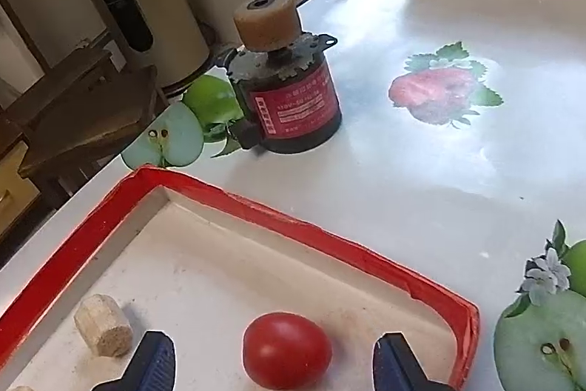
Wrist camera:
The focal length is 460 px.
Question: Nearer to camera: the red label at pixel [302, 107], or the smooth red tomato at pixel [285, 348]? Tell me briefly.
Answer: It's the smooth red tomato.

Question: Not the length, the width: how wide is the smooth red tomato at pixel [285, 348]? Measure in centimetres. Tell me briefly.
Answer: 3.4cm

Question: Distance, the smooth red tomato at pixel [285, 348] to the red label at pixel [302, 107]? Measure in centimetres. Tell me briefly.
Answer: 14.3cm or so.

